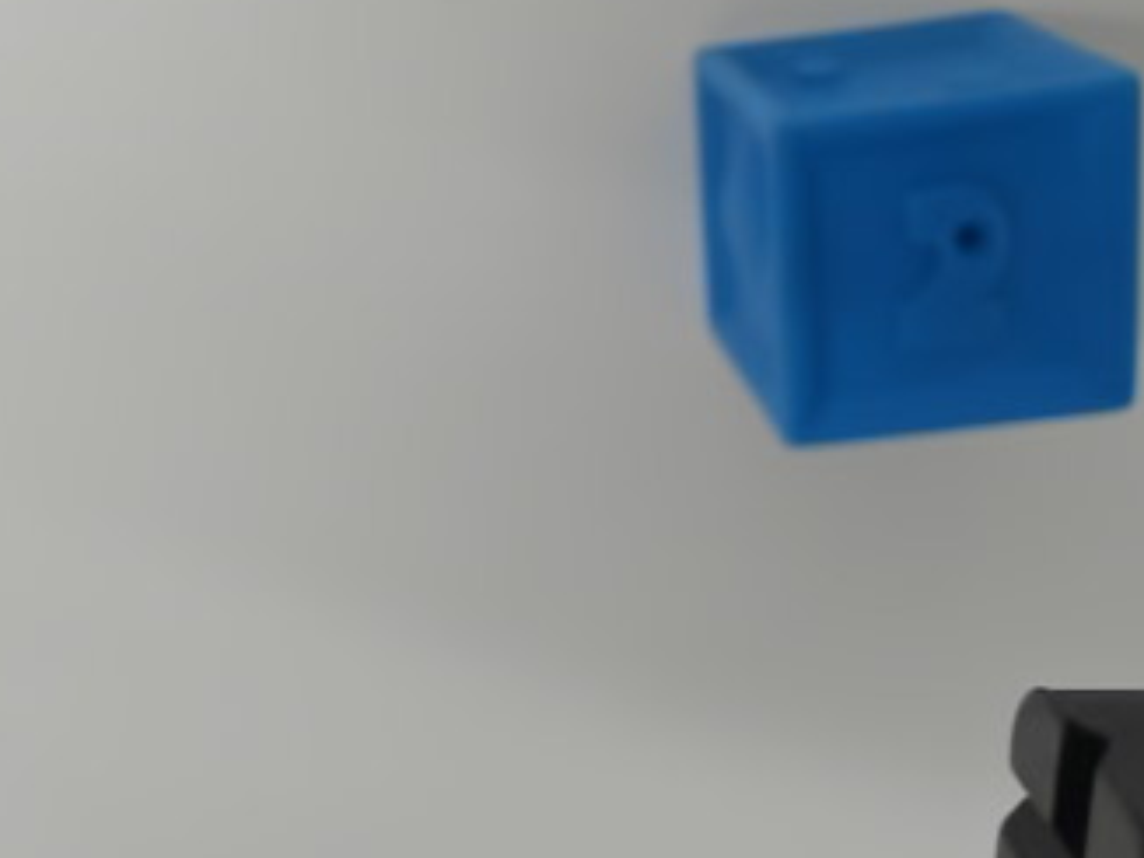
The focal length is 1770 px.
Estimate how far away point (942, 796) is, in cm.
36.0
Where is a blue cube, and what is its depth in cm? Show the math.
Location: (925, 183)
Edges: (707, 242), (1139, 209)
Span in pixels = sqrt((1139 - 707)^2 + (242 - 209)^2) = 433 px
Real span ≈ 7.0 cm
Depth = focal length * real span / span in pixels = 1770 * 7.0 / 433 = 28.6 cm
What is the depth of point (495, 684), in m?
0.350
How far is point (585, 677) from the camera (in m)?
0.350
